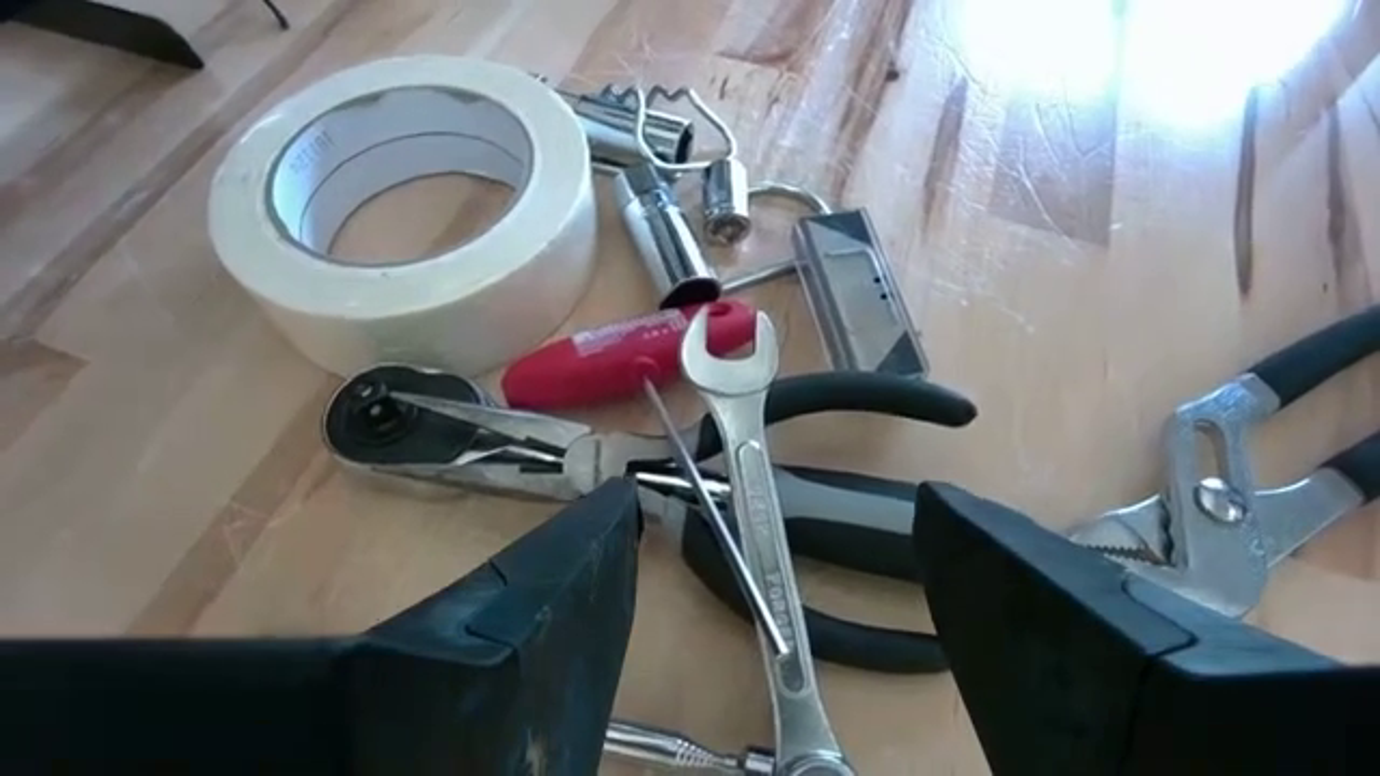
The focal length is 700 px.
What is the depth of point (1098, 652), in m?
0.062
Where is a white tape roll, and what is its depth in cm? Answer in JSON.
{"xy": [410, 205], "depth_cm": 26.7}
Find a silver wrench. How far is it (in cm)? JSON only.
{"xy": [753, 507], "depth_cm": 17.7}
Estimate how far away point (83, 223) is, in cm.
26.3
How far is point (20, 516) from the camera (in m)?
0.205
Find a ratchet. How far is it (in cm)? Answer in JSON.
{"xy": [421, 410], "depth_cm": 19.6}
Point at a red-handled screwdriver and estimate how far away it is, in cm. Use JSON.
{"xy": [615, 354], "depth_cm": 21.3}
